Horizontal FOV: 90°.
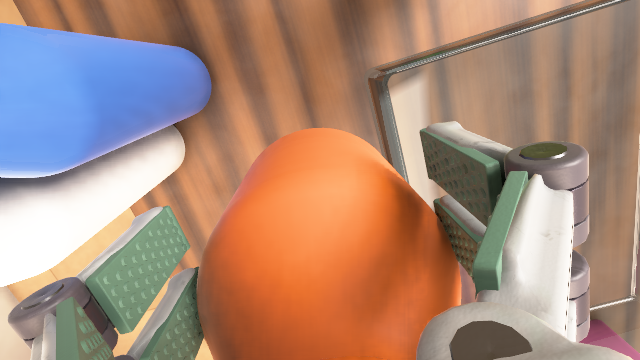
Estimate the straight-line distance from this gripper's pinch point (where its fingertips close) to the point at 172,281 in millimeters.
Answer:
60

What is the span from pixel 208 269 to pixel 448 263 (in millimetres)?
85

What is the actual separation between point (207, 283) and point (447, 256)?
0.280 ft

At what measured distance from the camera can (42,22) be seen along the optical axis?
0.965 feet

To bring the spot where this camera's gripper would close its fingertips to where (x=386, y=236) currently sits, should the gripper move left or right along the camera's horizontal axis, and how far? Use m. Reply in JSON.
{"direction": "right", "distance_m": 0.025}

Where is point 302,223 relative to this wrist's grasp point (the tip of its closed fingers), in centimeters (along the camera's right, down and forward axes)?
(-0.2, -0.6, -2.6)

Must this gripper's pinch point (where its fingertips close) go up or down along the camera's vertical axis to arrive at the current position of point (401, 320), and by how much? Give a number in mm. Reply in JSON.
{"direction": "down", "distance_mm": 17}

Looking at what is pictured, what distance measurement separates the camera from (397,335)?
81 millimetres

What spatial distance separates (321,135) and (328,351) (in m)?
0.13

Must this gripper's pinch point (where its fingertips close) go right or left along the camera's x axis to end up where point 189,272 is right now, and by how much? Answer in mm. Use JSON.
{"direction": "left", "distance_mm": 50}

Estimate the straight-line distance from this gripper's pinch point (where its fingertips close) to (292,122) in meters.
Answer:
0.22

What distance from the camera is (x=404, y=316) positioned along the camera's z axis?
0.09m

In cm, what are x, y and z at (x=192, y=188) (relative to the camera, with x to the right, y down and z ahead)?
(-14.0, 0.9, 35.3)

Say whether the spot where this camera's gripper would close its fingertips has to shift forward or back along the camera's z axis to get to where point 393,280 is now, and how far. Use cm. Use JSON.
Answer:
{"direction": "back", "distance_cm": 3.6}

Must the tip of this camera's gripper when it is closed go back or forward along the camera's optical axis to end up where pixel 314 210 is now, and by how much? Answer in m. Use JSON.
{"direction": "back", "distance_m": 0.024}

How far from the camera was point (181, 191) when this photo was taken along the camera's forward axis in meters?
0.35

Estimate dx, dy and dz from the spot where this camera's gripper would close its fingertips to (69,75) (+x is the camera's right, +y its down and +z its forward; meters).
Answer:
(-0.099, -0.063, 0.005)

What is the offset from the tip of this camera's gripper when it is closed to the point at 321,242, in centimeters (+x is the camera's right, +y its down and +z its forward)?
(0.4, -0.1, -3.2)

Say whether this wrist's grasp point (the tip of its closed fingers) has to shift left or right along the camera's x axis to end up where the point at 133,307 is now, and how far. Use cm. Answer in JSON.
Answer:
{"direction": "left", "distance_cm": 5.1}

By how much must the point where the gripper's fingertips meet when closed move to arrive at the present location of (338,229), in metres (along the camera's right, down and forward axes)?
(0.010, -0.004, -0.029)
